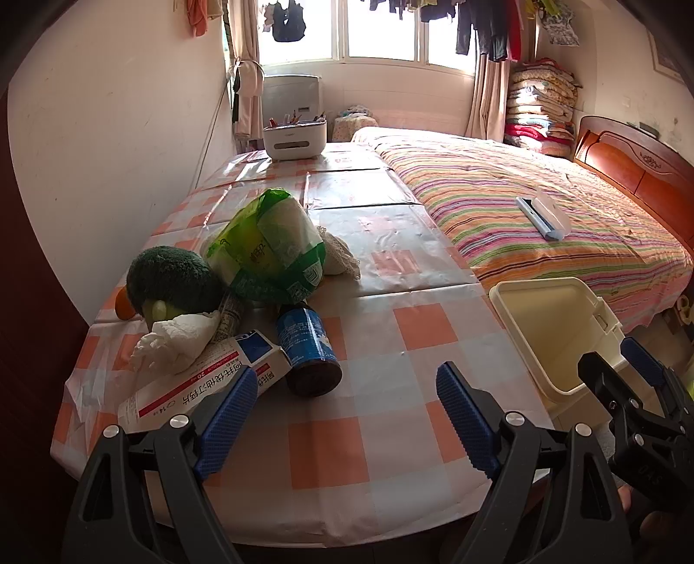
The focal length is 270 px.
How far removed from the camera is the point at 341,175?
634 mm

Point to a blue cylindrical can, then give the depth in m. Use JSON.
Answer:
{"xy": [306, 347], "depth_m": 0.195}

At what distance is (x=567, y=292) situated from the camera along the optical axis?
0.32 meters

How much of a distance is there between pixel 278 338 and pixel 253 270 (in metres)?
0.07

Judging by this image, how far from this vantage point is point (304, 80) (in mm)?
1553

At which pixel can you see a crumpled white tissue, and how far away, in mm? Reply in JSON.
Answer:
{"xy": [178, 341], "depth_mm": 163}

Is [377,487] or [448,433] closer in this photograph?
[377,487]

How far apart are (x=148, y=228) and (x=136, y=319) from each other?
0.57m

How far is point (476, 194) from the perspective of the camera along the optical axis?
0.54 metres

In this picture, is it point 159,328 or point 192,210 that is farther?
point 192,210

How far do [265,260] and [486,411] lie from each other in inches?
7.94

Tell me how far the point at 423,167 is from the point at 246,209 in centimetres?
63.5

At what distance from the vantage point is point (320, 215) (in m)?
0.46

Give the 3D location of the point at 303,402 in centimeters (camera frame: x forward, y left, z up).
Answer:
(20.8, 3.6, -9.0)

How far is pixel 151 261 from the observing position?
0.20 metres

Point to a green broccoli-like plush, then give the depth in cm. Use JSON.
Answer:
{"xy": [169, 278], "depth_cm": 20.7}

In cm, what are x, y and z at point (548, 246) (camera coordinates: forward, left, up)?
(38.6, -37.6, 9.0)

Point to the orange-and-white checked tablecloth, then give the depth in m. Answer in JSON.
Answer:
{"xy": [417, 321], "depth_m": 0.272}

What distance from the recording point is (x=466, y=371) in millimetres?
223

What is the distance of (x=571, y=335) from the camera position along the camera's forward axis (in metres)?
0.32

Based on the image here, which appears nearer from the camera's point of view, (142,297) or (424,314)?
(142,297)
